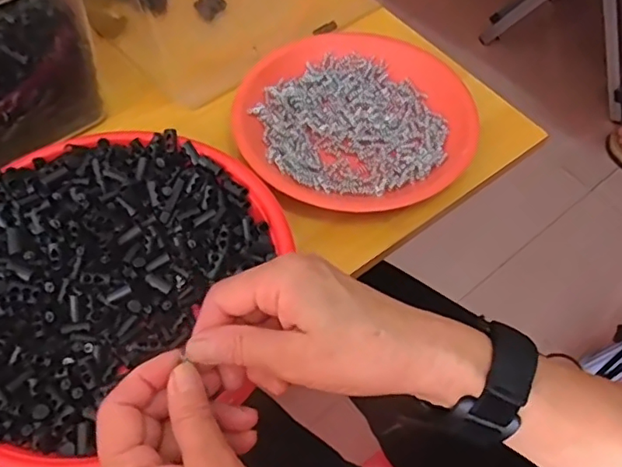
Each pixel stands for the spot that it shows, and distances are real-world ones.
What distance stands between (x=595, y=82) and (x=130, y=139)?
1.310 m

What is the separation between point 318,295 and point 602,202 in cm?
99.6

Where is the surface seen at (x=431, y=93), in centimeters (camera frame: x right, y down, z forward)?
(10.6, -12.3, 49.9)

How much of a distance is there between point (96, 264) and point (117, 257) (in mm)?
13

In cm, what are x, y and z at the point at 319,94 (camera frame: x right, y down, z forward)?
(0.7, -12.1, 50.0)

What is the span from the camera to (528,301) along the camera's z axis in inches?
40.45

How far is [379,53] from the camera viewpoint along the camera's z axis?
517 millimetres

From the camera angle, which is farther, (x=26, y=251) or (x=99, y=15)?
(x=99, y=15)

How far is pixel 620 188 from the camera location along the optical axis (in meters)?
1.100

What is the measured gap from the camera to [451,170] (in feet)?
1.452

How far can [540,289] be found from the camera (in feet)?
3.399

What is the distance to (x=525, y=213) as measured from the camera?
3.569 feet

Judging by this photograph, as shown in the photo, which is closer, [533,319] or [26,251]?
[26,251]

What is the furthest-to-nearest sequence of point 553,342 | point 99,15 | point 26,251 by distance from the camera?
point 553,342
point 99,15
point 26,251

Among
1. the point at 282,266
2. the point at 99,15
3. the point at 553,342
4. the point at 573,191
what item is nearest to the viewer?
the point at 282,266

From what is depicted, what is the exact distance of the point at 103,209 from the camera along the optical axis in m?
0.399

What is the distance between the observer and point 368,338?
10.62 inches

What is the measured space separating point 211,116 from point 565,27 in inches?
49.00

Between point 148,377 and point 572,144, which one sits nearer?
point 148,377

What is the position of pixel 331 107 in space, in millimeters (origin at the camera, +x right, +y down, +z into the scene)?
(18, -108, 493)

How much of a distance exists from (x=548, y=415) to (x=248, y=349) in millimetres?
151

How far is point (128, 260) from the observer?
38.9 centimetres

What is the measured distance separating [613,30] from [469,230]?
19.19 inches
